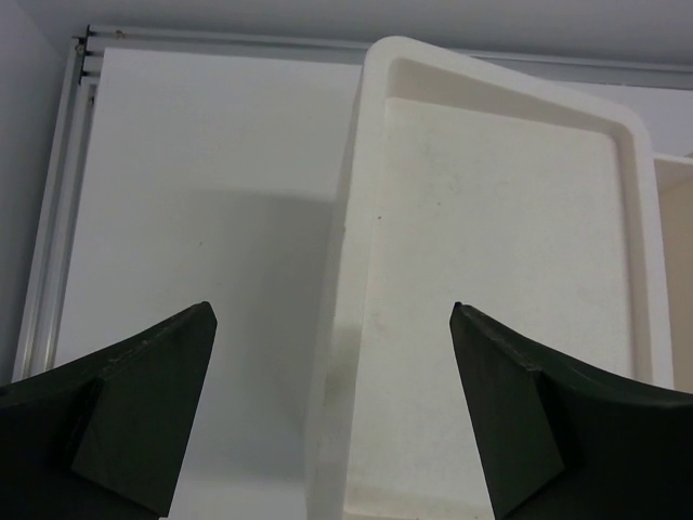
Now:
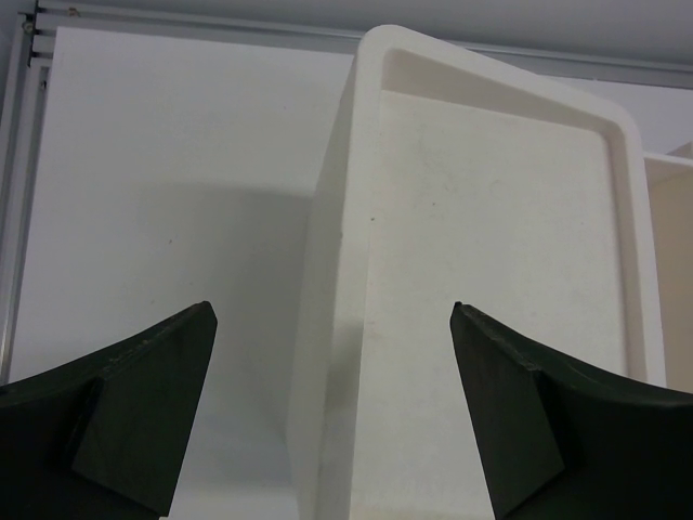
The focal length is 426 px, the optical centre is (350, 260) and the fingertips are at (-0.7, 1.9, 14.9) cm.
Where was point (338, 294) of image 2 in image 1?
[340, 285]
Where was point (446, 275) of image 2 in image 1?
[450, 271]
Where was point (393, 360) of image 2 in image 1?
[396, 350]
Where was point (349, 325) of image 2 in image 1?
[349, 317]
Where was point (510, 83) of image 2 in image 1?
[514, 89]
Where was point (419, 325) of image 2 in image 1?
[422, 318]
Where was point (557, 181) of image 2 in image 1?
[563, 182]
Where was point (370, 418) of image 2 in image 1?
[373, 405]
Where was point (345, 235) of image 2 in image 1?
[348, 231]
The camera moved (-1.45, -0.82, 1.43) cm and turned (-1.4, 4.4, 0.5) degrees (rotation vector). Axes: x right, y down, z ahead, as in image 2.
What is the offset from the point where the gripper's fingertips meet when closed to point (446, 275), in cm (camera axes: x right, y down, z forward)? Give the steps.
Match in image 1: (450, 271)
Lens distortion: small
Without the rotation = (450, 271) rotated by (1.4, -4.4, -0.5) degrees = (416, 260)
Parallax in x = 416 − 446 = -30 px
Pixels from centre = 416 − 350 = 66 px
Depth = (focal length × move right − pixels from centre × move ahead) ÷ parallax = (426 × (-1.45) − 66 × 1.43) ÷ (-30) = (-617.7 − 94.38) ÷ (-30) = -712.08 ÷ (-30) = 23.7 cm
Right of the camera = (x − centre x) × depth ÷ focal length = (446 − 350) × 23.7 ÷ 426 = 5.3 cm
Down from the camera = (y − centre y) × depth ÷ focal length = (275 − 260) × 23.7 ÷ 426 = 0.8 cm
Offset = (right, down, depth) − fingertips = (5.3, 0.8, 23.7) − (-0.7, 1.9, 14.9) = (6.0, -1.1, 8.8) cm
Would closing now pinch that exact spot? no
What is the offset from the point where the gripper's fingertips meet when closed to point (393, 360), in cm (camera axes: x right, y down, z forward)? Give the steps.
Match in image 1: (396, 350)
Lens distortion: small
Without the rotation = (396, 350) rotated by (1.4, -4.4, -0.5) degrees = (364, 338)
Parallax in x = 364 − 393 = -29 px
Pixels from centre = 364 − 350 = 14 px
Depth = (focal length × move right − pixels from centre × move ahead) ÷ parallax = (426 × (-1.45) − 14 × 1.43) ÷ (-29) = (-617.7 − 20.02) ÷ (-29) = -637.72 ÷ (-29) = 22.0 cm
Right of the camera = (x − centre x) × depth ÷ focal length = (393 − 350) × 22.0 ÷ 426 = 2.2 cm
Down from the camera = (y − centre y) × depth ÷ focal length = (360 − 260) × 22.0 ÷ 426 = 5.2 cm
Offset = (right, down, depth) − fingertips = (2.2, 5.2, 22.0) − (-0.7, 1.9, 14.9) = (2.9, 3.3, 7.1) cm
Would closing now pinch that exact spot? no
